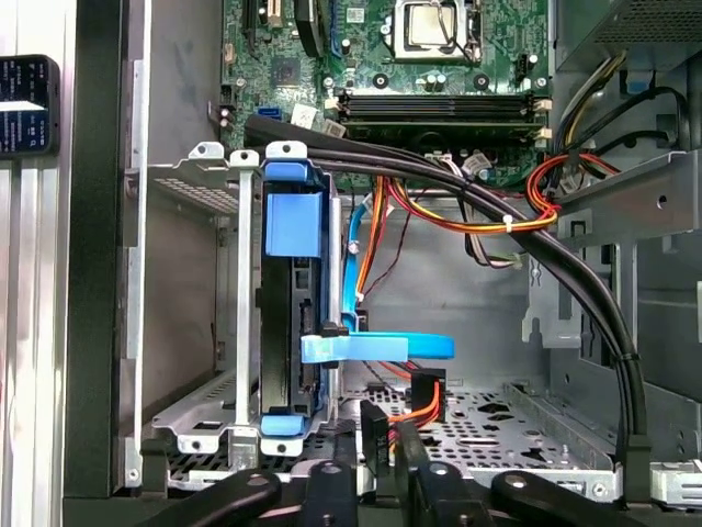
In this picture, how far from the camera is the surface at 190,62?
roughly 27.5 centimeters
Give me the direct distance from the disk at pixel 289,329 to the surface at 453,226.
roughly 11.3 centimeters
The disk at pixel 289,329 — depth?
roughly 18.3 centimeters
I want to know how far the surface at 284,35 is from the camera.
roughly 32.5 centimeters
